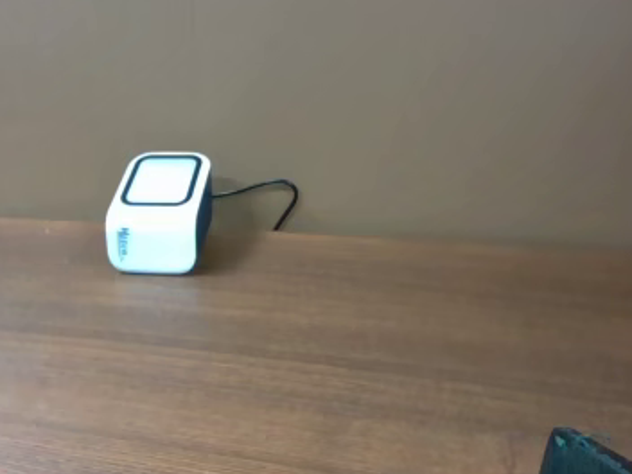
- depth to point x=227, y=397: 396 mm
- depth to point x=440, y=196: 639 mm
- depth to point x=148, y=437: 359 mm
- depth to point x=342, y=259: 590 mm
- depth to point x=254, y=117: 626 mm
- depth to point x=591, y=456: 85 mm
